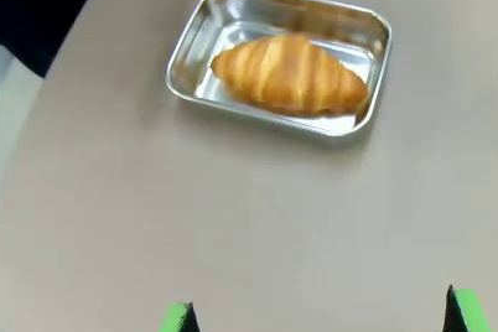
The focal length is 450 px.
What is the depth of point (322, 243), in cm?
38.7
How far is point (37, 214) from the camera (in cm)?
40.8
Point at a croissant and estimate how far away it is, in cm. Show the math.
Location: (278, 73)
Endpoints: (216, 75), (357, 75)
Size in pixels = 357 - 216 = 141 px
Actual size ≈ 13.2 cm
Distance = focal length · actual size / size in pixels = 450 · 13.2 / 141 = 42.1 cm
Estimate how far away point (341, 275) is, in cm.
37.9
